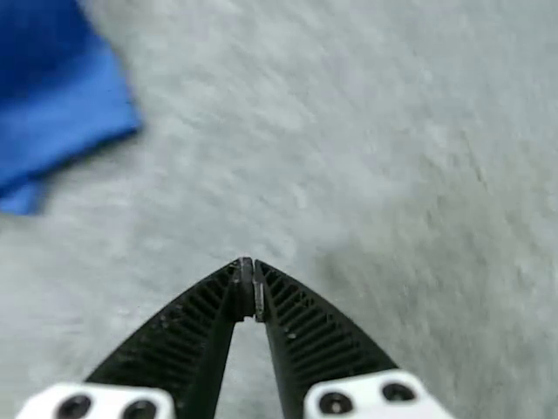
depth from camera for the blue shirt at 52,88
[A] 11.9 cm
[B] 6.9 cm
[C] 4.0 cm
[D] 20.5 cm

D

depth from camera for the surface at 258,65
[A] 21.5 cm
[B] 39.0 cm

A

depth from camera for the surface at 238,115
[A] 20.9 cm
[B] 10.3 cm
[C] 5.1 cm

A

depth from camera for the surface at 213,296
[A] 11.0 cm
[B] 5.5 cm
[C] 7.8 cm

A

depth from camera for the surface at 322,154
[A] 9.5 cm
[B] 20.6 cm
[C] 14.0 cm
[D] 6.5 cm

B

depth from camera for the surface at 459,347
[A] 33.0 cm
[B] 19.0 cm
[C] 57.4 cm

B

